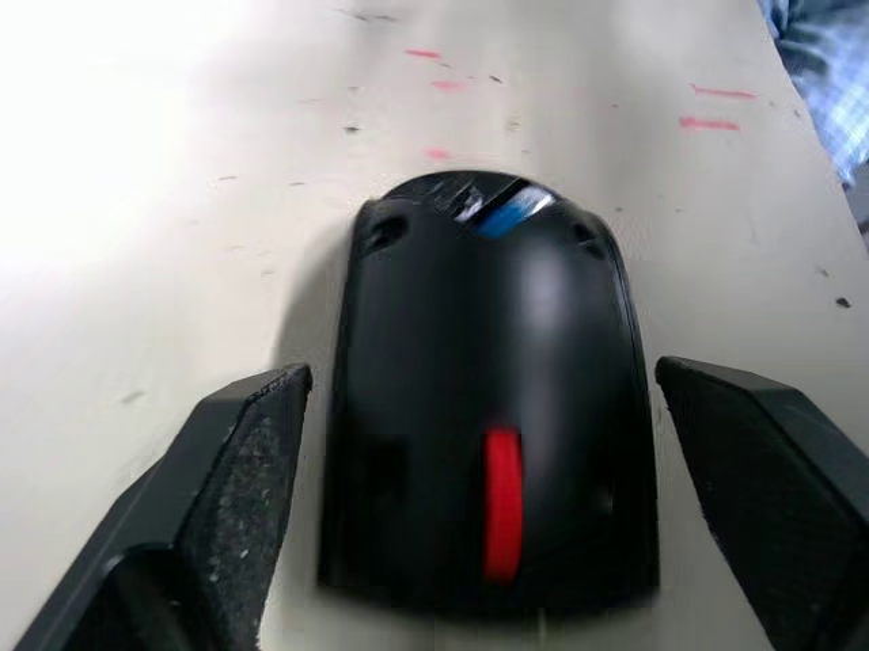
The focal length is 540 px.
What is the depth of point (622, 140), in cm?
16.9
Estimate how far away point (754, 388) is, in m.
0.075
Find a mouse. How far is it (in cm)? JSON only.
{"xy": [490, 474], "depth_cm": 8.2}
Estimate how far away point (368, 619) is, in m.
0.093
